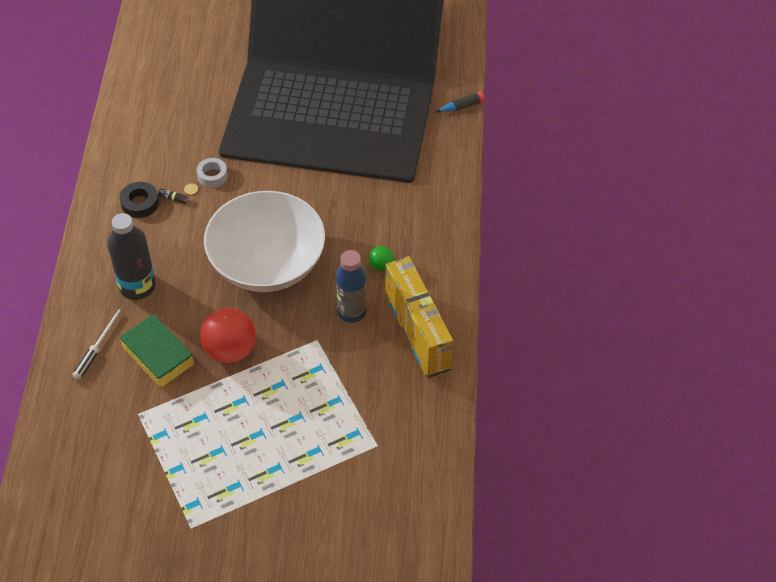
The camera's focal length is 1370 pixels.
**Question:** Based on this photo, what's the distance between the battery at pixel (x=173, y=196) and the sponge at pixel (x=157, y=350)? [feet]
**Answer:** About 1.0 ft

**Question:** Based on this photo, what's the distance between the spot at (x=591, y=346) and the bottle at pixel (x=351, y=288)? [feet]
**Answer:** About 3.5 ft

**Question:** Based on this photo, what's the distance between the spot at (x=695, y=90) and the spot at (x=608, y=37)? [feet]
**Answer:** About 0.9 ft

**Question:** Based on this photo, what's the distance between the spot at (x=246, y=274) and the spot at (x=129, y=64)? [feet]
**Answer:** About 1.7 ft

**Question:** Based on this photo, what's the distance between the spot at (x=127, y=385) and the spot at (x=22, y=327)? [feet]
**Answer:** About 3.4 ft

